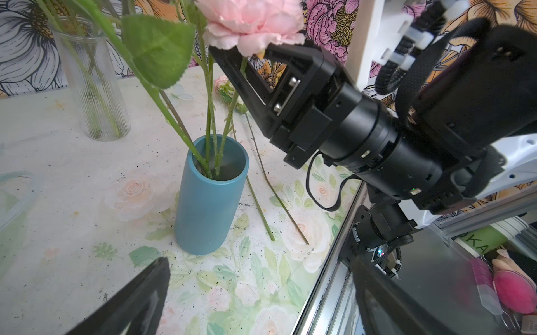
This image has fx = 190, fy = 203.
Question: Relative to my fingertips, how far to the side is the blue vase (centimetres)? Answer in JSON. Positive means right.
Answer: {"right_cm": -6.4}

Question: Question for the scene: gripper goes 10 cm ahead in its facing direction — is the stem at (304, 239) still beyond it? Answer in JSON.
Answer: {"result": true}

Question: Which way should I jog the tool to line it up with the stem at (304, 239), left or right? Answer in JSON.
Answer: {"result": "right"}

